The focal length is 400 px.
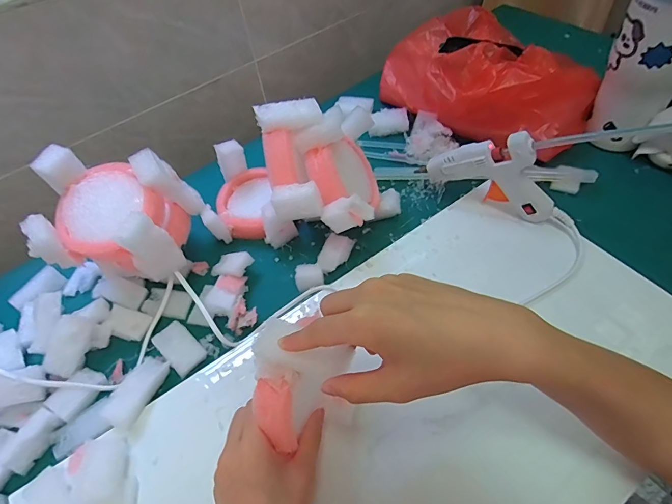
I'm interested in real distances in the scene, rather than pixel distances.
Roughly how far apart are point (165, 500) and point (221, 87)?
590 millimetres

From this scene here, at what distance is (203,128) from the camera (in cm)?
68.9

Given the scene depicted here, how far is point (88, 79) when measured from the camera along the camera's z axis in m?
0.54

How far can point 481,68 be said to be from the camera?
0.46 metres

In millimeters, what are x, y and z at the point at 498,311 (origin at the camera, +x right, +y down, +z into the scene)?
(84, 31, 205)

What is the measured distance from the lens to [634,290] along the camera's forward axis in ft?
1.31

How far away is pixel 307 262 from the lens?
17.55 inches

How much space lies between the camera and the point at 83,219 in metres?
0.39

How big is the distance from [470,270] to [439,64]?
261 millimetres

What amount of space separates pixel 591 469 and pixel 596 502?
21 mm

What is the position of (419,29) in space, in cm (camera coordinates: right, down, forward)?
(13.1, -34.9, 62.5)

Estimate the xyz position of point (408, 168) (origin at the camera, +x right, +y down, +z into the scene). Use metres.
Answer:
(0.098, -0.113, 0.540)

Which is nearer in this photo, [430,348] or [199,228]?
[430,348]

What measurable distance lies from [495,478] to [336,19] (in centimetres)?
73.3

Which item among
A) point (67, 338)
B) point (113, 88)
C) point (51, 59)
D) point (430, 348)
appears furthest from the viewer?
point (113, 88)

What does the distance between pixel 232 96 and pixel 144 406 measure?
20.37 inches

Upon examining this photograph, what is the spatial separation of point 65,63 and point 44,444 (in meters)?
0.46

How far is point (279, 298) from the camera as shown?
43.7cm

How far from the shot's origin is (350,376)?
0.745 ft

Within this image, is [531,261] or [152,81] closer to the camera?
[531,261]

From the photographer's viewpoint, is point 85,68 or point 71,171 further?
point 85,68

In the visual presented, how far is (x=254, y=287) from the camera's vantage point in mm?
451

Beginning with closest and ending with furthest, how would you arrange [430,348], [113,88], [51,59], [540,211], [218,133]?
[430,348], [540,211], [51,59], [113,88], [218,133]
